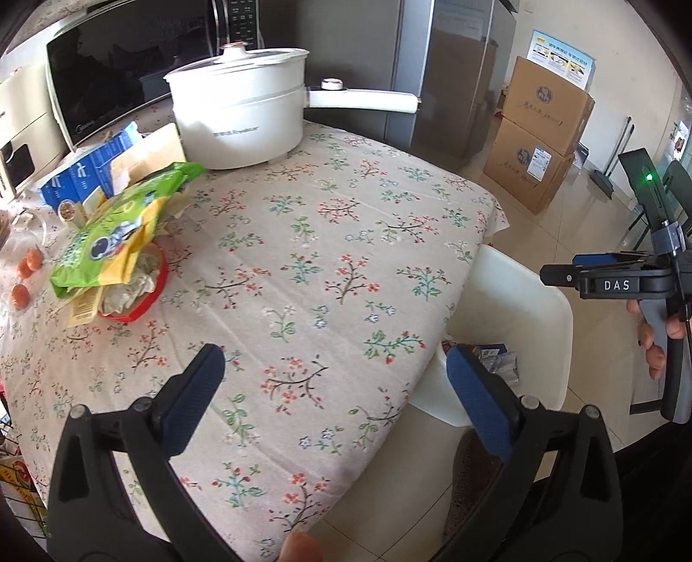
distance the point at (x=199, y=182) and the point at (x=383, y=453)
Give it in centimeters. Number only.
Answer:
57
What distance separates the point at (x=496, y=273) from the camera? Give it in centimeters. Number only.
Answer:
38
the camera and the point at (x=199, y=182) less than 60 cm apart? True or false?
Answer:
true
